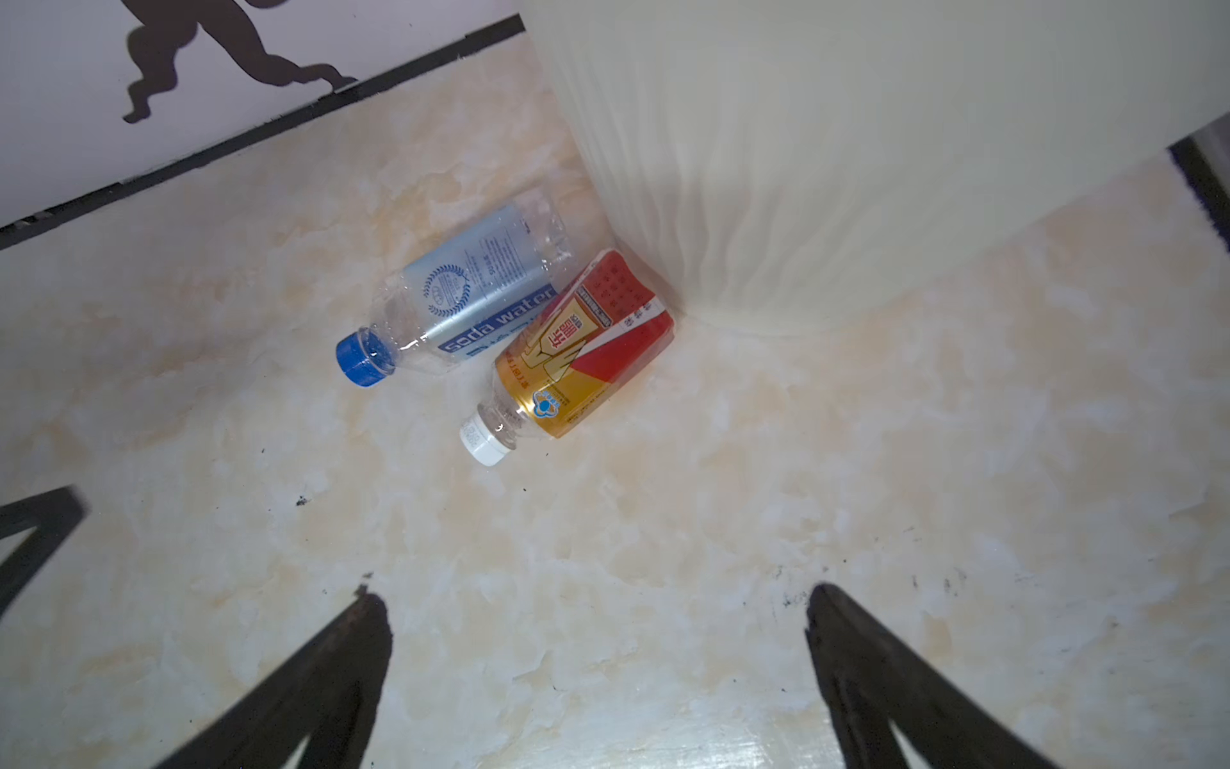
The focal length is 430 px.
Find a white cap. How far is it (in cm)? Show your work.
Position in the image: (480, 441)
Edges: (464, 422), (499, 461)
Size in the image = √((499 - 464)² + (461 - 422)²) = 52 px
Real size ≈ 2.8 cm
Distance = focal length · real size / size in the image = 430 · 2.8 / 52 = 23.2 cm
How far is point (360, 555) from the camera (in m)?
0.29
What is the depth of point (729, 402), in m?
0.26
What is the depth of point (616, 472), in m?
0.27
